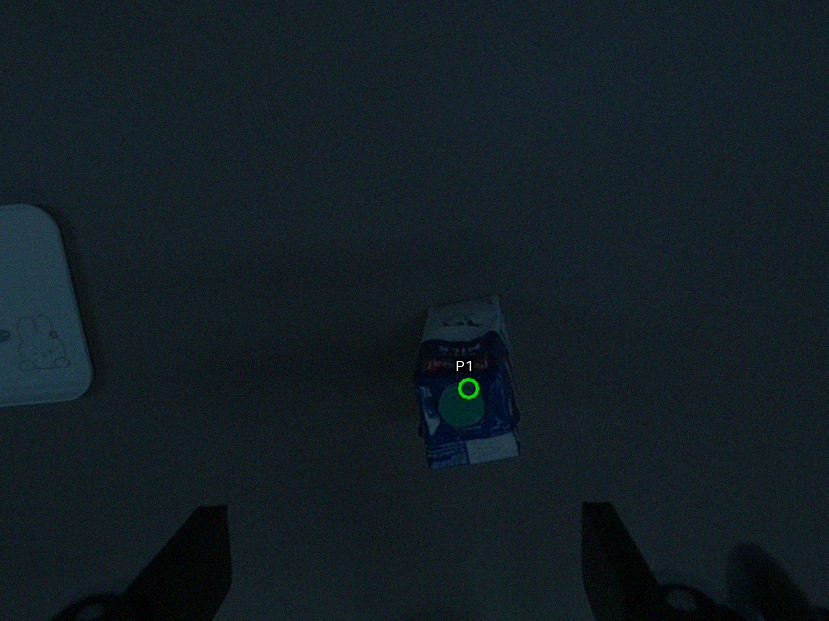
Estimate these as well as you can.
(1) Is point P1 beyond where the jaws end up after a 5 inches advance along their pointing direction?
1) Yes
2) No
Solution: 1
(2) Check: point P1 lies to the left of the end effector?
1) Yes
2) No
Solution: 2
